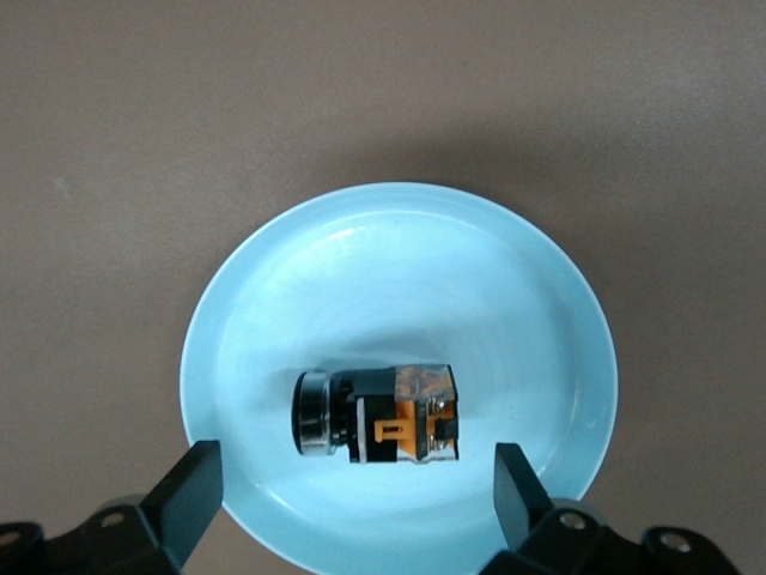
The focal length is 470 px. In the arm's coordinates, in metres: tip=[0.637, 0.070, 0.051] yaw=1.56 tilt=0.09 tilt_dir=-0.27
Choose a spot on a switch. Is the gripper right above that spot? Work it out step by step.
Switch: at (382, 413)
Going straight down, the gripper lands at: (361, 445)
Gap right in the picture ≈ 0.008 m
Gap up in the picture ≈ 0.012 m
Picture right, in the arm's axes = (cos(yaw), sin(yaw)) = (cos(1.56), sin(1.56)) = (0.011, 1.000)
Picture up, in the arm's axes = (-sin(yaw), cos(yaw)) = (-1.000, 0.011)
Move = gap right × picture right + gap up × picture up = 0.008 × (0.011, 1.000) + 0.012 × (-1.000, 0.011) = (-0.012, 0.008) m
New position = tip + move = (0.637, 0.070) + (-0.012, 0.008) = (0.625, 0.078) m
Distance to move = √((-0.012)² + 0.008²) = 0.014 m
Lined up (within 0.02 m)? 0.014 < 0.02, so yes
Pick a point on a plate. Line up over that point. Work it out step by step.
Plate: at (395, 262)
Going straight down, the gripper lands at: (361, 445)
Gap right in the picture ≈ 0.014 m
Gap up in the picture ≈ 0.067 m
Picture right, in the arm's axes = (cos(yaw), sin(yaw)) = (cos(1.56), sin(1.56)) = (0.011, 1.000)
Picture up, in the arm's axes = (-sin(yaw), cos(yaw)) = (-1.000, 0.011)
Move = gap right × picture right + gap up × picture up = 0.014 × (0.011, 1.000) + 0.067 × (-1.000, 0.011) = (-0.067, 0.015) m
New position = tip + move = (0.637, 0.070) + (-0.067, 0.015) = (0.570, 0.085) m
Distance to move = √((-0.067)² + 0.015²) = 0.069 m
Lined up before moving (within 0.02 m)? 0.069 ≥ 0.02, so no
